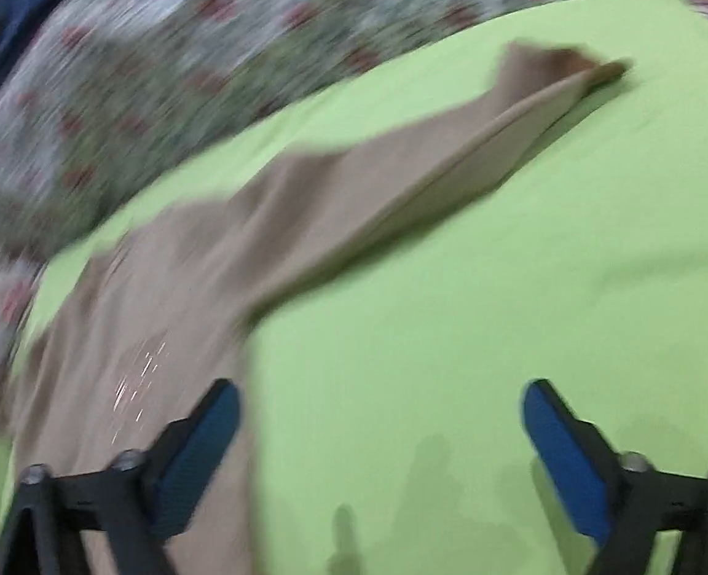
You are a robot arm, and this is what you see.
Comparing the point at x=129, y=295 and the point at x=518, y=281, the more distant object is the point at x=129, y=295.
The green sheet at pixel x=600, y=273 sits 17.4cm from the camera.
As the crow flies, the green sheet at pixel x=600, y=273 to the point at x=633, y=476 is 14.5cm.
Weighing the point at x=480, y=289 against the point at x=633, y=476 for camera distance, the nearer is the point at x=633, y=476.
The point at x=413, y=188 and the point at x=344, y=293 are 8.5cm apart.
